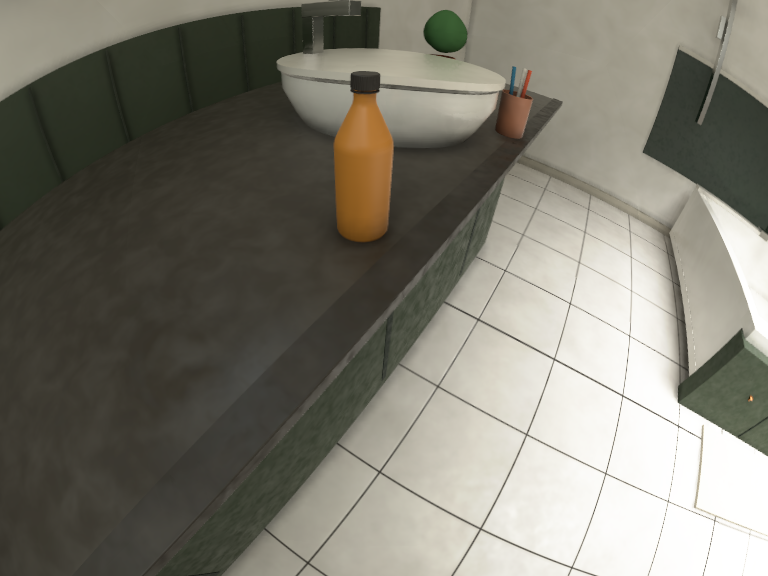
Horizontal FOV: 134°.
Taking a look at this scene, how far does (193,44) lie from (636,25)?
9.624 ft

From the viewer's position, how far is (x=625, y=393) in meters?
1.241

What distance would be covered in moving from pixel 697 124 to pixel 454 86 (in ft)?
9.216

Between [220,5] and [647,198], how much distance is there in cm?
331.8

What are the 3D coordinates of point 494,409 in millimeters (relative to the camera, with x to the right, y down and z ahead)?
(445, 490, 1214)

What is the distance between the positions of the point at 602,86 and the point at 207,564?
11.810 ft

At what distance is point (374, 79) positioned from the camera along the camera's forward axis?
275mm

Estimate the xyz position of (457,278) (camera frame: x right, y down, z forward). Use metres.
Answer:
(0.368, -0.048, 1.619)

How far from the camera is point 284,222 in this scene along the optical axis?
16.88 inches

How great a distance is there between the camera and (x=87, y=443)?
0.653ft

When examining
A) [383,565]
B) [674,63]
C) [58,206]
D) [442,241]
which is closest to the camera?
[442,241]

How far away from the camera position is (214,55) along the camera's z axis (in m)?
0.831

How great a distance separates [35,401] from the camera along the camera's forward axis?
0.208 metres

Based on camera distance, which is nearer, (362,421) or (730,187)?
(362,421)

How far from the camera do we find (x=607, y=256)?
1.944 m

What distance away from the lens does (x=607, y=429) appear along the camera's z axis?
112.6 centimetres

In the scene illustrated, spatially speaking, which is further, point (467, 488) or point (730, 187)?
point (730, 187)

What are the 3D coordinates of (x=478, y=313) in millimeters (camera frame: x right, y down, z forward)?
(459, 124, 1551)

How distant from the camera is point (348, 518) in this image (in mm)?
914

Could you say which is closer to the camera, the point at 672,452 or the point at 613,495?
the point at 613,495

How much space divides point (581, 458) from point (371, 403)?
2.975 feet

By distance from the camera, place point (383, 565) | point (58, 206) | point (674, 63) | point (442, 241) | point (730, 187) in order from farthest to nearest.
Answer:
point (730, 187) > point (674, 63) > point (383, 565) > point (58, 206) > point (442, 241)

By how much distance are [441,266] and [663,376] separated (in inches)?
56.33
